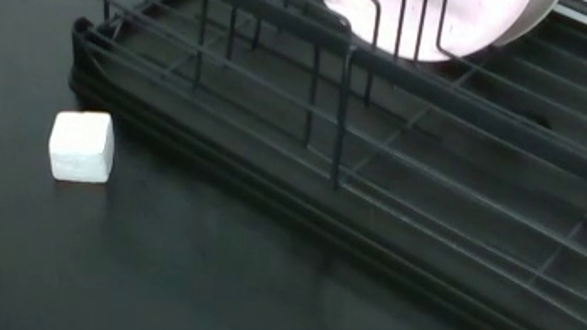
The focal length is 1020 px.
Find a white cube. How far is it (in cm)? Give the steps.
Position in the image: (81, 137)
Edge pixels: (81, 113), (81, 180)
Apparent size = 180 - 113 = 67 px
Physical size: about 4.2 cm
Depth = focal length * physical size / apparent size = 1020 * 4.2 / 67 = 63.9 cm
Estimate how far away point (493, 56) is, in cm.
75.9
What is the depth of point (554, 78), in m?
0.742
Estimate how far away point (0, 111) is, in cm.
67.9
